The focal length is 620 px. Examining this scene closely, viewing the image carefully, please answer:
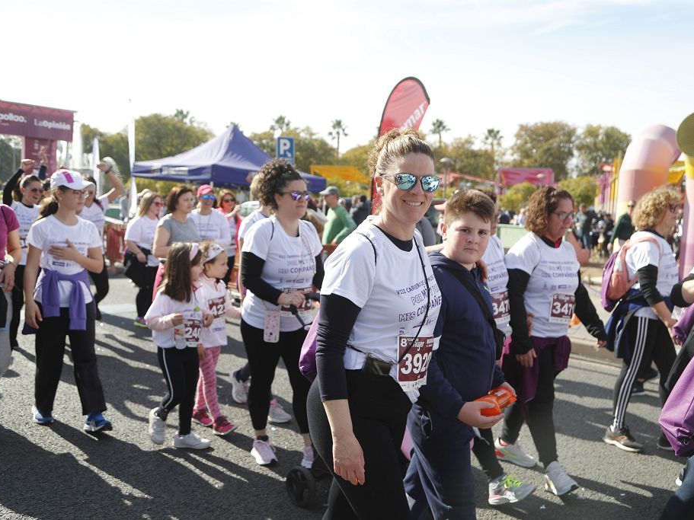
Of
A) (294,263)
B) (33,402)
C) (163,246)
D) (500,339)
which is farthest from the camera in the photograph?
(163,246)

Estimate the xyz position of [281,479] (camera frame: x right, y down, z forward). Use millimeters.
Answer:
(-420, 1409, 3965)

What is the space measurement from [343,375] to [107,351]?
5680 millimetres

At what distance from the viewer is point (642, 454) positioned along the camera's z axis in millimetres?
4501

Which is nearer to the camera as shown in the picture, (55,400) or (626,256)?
(626,256)

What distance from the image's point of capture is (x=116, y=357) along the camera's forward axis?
22.2 ft

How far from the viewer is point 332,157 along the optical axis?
67.1 meters

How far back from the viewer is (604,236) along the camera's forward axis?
70.8 ft

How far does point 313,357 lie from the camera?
233 cm

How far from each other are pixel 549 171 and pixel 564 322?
3462 centimetres

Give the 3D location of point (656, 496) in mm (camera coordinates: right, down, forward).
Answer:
(1941, 1482, 3833)

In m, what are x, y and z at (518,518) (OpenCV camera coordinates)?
(0.99, 1.49, 3.54)

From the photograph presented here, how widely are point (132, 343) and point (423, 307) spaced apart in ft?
19.4

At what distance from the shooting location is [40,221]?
4466mm

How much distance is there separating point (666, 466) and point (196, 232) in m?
5.07

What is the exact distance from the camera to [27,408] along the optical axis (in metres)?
5.04

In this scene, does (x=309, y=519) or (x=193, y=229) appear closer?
(x=309, y=519)

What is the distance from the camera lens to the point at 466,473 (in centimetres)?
266

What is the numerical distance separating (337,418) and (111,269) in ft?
45.8

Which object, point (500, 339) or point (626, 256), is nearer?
point (500, 339)

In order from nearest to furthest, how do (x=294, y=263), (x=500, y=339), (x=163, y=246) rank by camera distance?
(x=500, y=339) < (x=294, y=263) < (x=163, y=246)

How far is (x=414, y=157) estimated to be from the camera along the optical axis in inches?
87.3

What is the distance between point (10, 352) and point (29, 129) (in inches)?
1204
